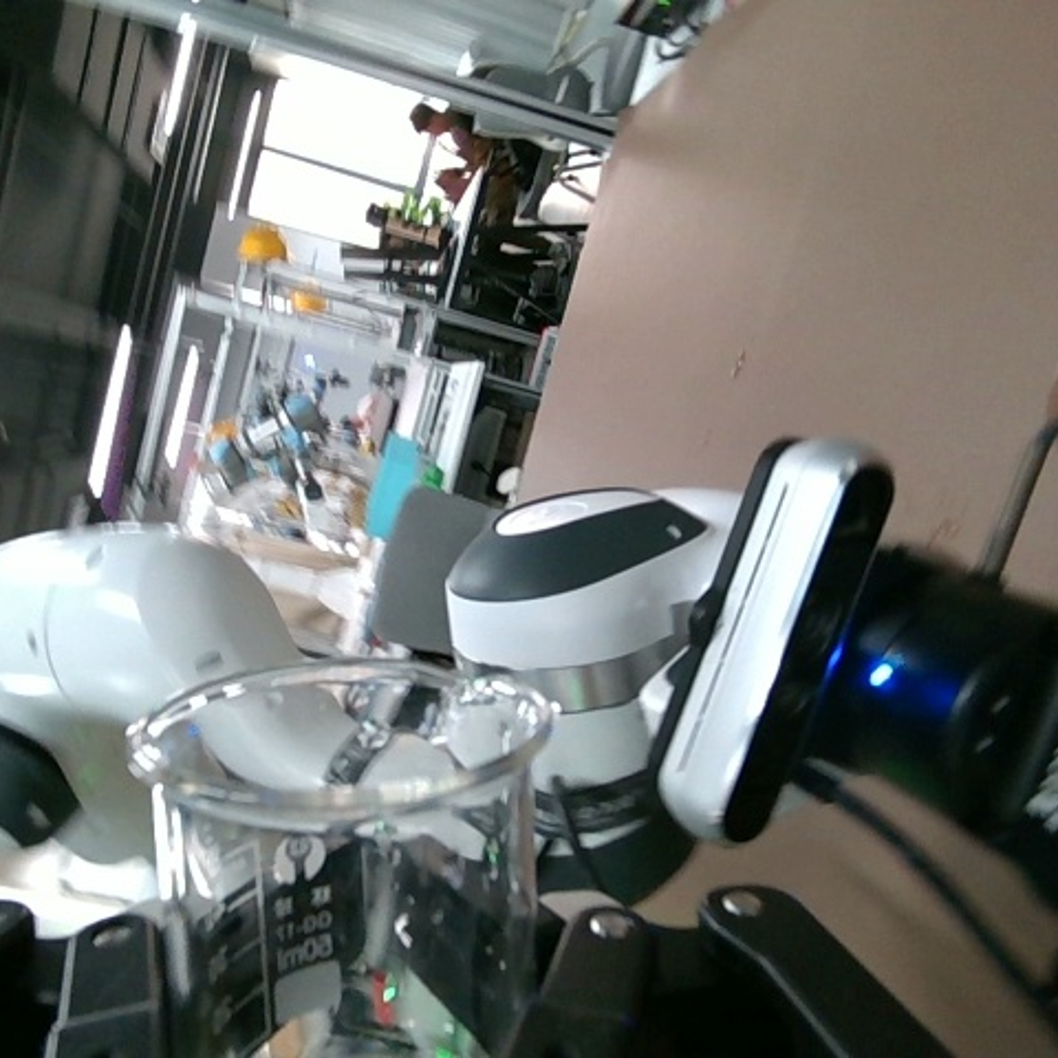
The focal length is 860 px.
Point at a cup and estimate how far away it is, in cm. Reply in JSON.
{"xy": [344, 803], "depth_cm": 9.5}
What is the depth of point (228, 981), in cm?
9.4
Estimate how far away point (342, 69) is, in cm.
133.5
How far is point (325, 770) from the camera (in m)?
0.120
